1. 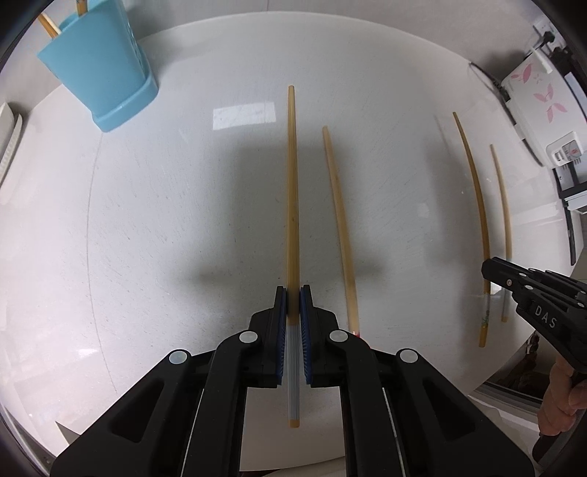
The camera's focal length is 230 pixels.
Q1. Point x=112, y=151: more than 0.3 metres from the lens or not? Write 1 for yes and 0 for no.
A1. 0

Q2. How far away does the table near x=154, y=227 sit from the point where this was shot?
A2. 0.148 metres.

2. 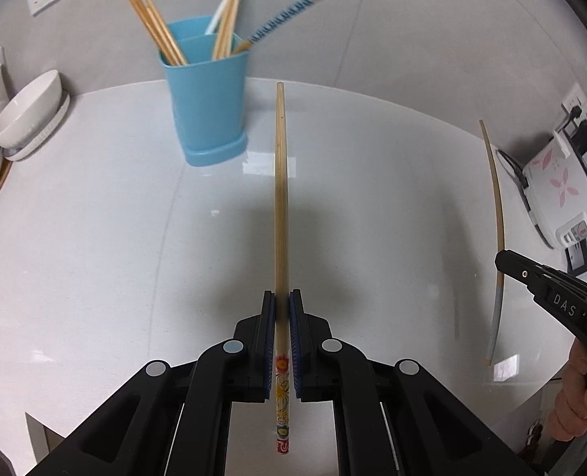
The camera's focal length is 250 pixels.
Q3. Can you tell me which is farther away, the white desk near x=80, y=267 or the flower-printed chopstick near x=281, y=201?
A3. The white desk.

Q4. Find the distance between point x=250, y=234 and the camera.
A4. 0.243 metres.

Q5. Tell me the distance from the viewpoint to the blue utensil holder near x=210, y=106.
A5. 0.193 metres.

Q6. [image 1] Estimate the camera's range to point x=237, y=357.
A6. 0.065 metres.

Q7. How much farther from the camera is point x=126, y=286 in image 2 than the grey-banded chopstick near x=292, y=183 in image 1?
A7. 0.038 metres.

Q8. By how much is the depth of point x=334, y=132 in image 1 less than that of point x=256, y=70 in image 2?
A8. 0.157 metres.

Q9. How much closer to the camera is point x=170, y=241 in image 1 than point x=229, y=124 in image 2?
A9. 0.082 metres.

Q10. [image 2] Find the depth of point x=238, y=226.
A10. 0.244 metres.

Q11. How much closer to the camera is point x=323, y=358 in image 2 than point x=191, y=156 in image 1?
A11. 0.086 metres.

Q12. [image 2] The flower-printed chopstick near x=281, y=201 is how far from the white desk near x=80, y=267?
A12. 0.239 metres.

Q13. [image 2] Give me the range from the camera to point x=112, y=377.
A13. 0.162 metres.

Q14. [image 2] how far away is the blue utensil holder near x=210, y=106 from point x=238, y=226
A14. 0.121 metres.

